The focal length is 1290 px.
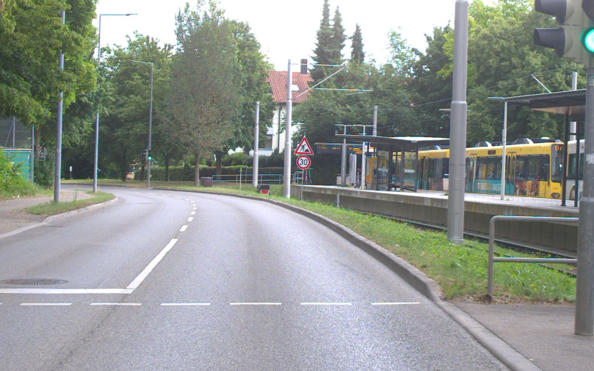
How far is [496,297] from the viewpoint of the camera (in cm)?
1365

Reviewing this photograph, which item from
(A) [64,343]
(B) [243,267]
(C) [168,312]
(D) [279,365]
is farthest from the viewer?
(B) [243,267]

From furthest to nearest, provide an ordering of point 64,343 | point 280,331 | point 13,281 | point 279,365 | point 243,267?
point 243,267, point 13,281, point 280,331, point 64,343, point 279,365

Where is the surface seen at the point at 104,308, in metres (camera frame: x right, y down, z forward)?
(-1.98, 1.26, 13.33)

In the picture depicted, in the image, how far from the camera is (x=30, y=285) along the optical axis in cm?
1571

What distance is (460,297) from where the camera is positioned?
44.8ft

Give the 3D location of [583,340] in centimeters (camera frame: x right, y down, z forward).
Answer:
(246, 132, 1112)

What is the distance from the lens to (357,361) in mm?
10143

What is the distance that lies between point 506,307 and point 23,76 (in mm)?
21423

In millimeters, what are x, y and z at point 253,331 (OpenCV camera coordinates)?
(-392, 1308, 11692)

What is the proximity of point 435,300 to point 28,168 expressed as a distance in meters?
43.7

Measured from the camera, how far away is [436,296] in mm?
14181

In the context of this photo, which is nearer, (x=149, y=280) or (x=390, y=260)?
(x=149, y=280)

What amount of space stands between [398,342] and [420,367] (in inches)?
47.1

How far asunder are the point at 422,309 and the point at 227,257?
7701mm

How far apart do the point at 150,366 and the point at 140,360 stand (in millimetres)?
181

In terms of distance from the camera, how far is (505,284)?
1456 centimetres

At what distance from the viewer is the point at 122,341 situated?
11124mm

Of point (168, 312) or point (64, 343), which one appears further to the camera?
point (168, 312)

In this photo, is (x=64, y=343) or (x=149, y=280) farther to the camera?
(x=149, y=280)

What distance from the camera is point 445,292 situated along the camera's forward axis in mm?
14123

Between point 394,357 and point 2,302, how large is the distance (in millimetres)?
5403

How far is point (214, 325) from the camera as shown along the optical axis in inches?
476
